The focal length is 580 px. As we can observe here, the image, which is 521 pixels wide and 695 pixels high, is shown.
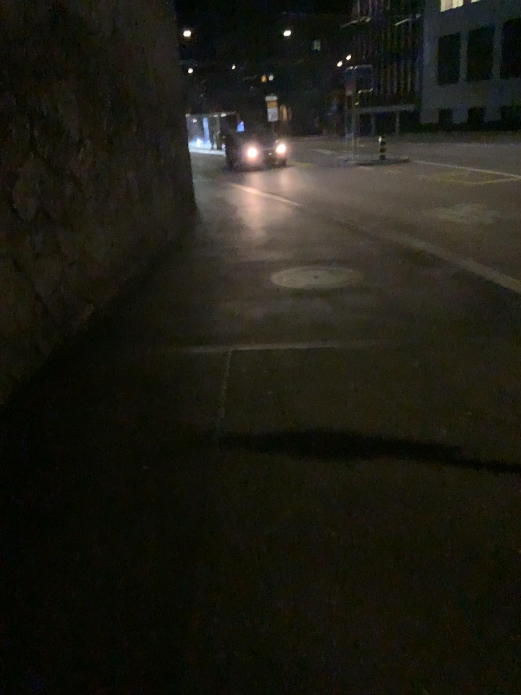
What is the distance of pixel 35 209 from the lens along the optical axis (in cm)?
410

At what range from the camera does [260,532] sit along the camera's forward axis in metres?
2.28

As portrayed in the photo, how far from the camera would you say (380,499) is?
8.07ft

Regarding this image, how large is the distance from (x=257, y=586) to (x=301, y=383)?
5.70 feet

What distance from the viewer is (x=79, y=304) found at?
4758mm

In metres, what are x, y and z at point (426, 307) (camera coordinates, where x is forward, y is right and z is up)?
(4.98, 1.43, 0.28)

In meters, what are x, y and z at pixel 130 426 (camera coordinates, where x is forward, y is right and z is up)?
(3.15, -0.70, -0.47)

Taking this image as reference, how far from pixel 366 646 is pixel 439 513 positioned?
30.1 inches

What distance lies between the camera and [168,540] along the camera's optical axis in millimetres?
2248

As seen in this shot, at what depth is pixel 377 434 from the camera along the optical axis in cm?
298

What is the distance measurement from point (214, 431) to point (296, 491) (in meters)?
0.69

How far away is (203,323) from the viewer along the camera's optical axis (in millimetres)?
4809

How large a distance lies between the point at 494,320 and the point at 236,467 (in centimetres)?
280

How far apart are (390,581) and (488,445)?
3.63 feet

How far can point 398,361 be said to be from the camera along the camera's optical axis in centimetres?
389

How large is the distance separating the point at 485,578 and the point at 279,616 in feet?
2.40

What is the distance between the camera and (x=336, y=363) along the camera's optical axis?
3.88 metres

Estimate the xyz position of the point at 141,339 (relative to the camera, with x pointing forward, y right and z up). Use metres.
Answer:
(4.49, -0.91, 0.00)
